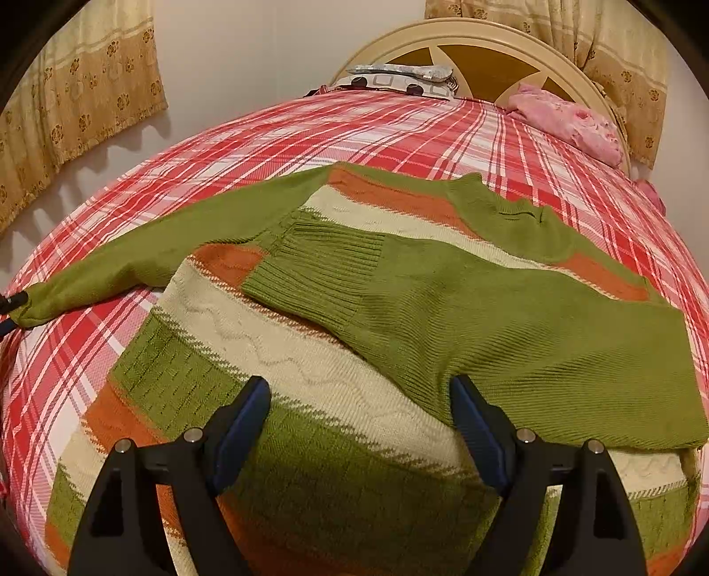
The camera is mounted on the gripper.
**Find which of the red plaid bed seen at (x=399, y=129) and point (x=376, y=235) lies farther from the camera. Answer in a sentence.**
In terms of distance to the camera, between the red plaid bed seen at (x=399, y=129) and point (x=376, y=235) the larger belongs to the red plaid bed seen at (x=399, y=129).

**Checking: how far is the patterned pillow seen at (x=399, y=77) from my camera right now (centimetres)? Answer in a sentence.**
The patterned pillow seen at (x=399, y=77) is at a depth of 92.1cm.

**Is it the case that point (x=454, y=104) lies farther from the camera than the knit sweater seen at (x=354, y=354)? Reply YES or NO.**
YES.

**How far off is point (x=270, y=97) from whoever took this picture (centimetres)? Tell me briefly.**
The estimated depth of point (x=270, y=97) from the camera is 145.2cm.

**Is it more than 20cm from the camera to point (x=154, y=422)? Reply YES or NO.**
NO.

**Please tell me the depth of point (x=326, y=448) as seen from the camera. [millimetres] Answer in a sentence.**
From where the picture was taken, point (x=326, y=448) is about 95mm away.

